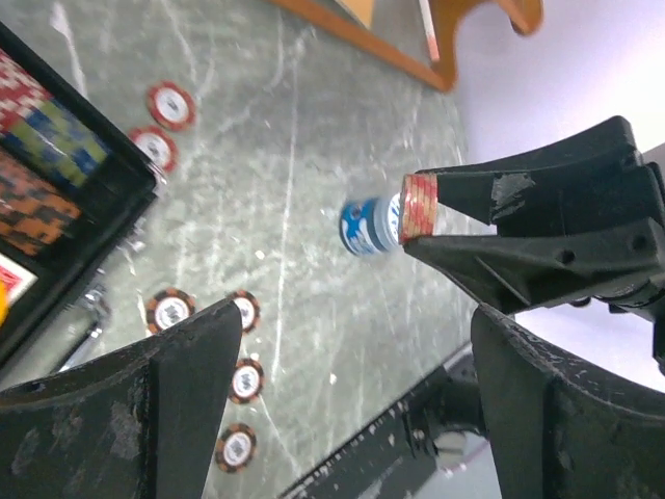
From the lens, pixel <333, 76> is about 52.8 cm away.
Measured point to point, pixel <47, 365> and pixel <306, 283> are 23.3 cm apart.
The straight-line distance between pixel <333, 76> and pixel <77, 215> is 34.2 cm.
In this photo, of pixel <306, 283> and pixel <180, 262>, the more distant one is pixel <306, 283>.
